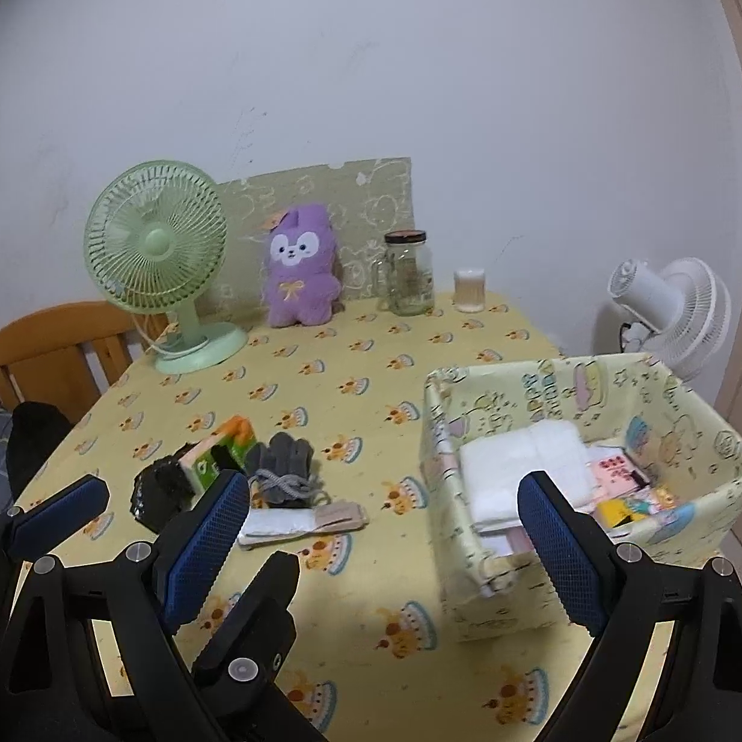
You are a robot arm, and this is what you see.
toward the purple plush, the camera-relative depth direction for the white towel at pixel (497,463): farther
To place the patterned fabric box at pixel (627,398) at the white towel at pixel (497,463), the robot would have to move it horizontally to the left in the image.
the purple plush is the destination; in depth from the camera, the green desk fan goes farther
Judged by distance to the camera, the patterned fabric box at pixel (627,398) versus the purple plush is closer.
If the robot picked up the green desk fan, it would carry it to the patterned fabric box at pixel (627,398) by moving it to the right in the frame.
